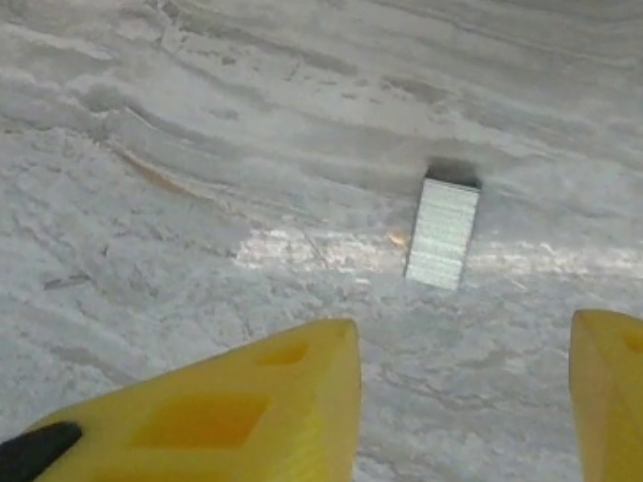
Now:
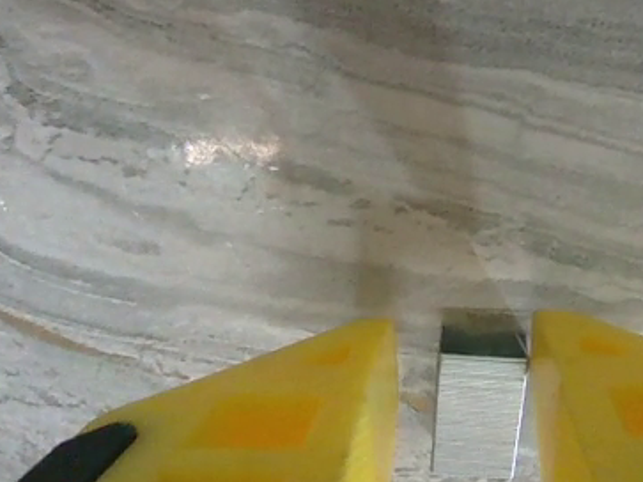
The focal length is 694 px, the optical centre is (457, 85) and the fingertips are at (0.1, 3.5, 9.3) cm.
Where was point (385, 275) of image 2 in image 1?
[375, 135]
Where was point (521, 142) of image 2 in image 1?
[457, 40]
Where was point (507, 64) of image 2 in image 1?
out of view
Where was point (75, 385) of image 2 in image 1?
[173, 222]
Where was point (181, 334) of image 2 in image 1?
[244, 180]
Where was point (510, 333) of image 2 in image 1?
[456, 181]
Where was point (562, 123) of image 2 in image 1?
[480, 26]
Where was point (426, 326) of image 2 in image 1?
[401, 175]
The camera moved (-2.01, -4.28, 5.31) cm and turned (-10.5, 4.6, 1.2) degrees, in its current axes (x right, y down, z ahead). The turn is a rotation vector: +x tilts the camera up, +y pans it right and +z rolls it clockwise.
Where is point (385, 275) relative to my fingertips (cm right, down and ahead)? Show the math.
Match in image 1: (375, 135)
Lens distortion: small
Without the rotation = (375, 135) rotated by (10.5, -4.6, -1.2) degrees = (317, 10)
Parallax in y = 10 - 275 = -265 px
Pixels from centre = 10 - 85 = -75 px
Depth = (focal length * move down - pixels from centre * move ahead) / parallax = (694 * (-4.28) - (-75) * 5.31) / (-265) = (-2970.32 - (-398.25)) / (-265) = -2572.07 / (-265) = 9.7 cm
Right of the camera = (x - centre x) * depth / focal length = (385 - 457) * 9.7 / 694 = -1.0 cm
Down from the camera = (y - centre y) * depth / focal length = (275 - 85) * 9.7 / 694 = 2.7 cm
From the fingertips = (right, down, depth) - fingertips = (-1.0, 2.7, 9.7) - (0.1, 3.5, 9.3) = (-1.1, -0.8, 0.4) cm
Between the fingers? maybe
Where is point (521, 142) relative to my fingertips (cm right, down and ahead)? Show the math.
Match in image 1: (457, 40)
Lens distortion: small
Without the rotation = (457, 40) rotated by (10.5, -4.6, -1.2) degrees = (398, -91)
Parallax in y = -91 - 142 = -233 px
Pixels from centre = -91 - 85 = -176 px
Depth = (focal length * move down - pixels from centre * move ahead) / parallax = (694 * (-4.28) - (-176) * 5.31) / (-233) = (-2970.32 - (-934.56)) / (-233) = -2035.76 / (-233) = 8.7 cm
Right of the camera = (x - centre x) * depth / focal length = (521 - 457) * 8.7 / 694 = 0.8 cm
Down from the camera = (y - centre y) * depth / focal length = (142 - 85) * 8.7 / 694 = 0.7 cm
From the fingertips = (right, down, depth) - fingertips = (0.8, 0.7, 8.7) - (0.1, 3.5, 9.3) = (0.7, -2.8, -0.6) cm
Between the fingers? no
